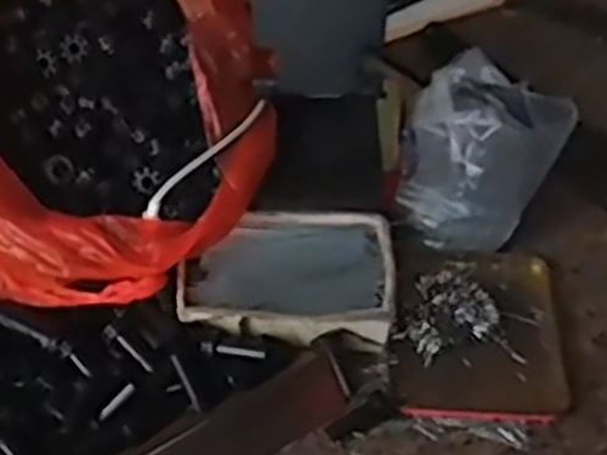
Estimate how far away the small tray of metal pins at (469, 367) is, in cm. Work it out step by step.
Edge pixels: (388, 343), (563, 343)
True size ≈ 10.5 cm
Size in the image = 563 - 388 = 175 px
Focal length ≈ 940 px
Depth = focal length * true size / size in the image = 940 * 10.5 / 175 = 56.4 cm
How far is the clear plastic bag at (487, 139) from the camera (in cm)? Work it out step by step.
Edge pixels: (521, 83), (426, 243)
True size ≈ 12.0 cm
Size in the image = sqrt((521 - 426)^2 + (243 - 83)^2) = 186 px
Depth = focal length * true size / size in the image = 940 * 12.0 / 186 = 60.6 cm
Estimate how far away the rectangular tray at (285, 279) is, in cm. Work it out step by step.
Edge pixels: (176, 279), (395, 279)
True size ≈ 13.4 cm
Size in the image = 395 - 176 = 219 px
Depth = focal length * true size / size in the image = 940 * 13.4 / 219 = 57.5 cm
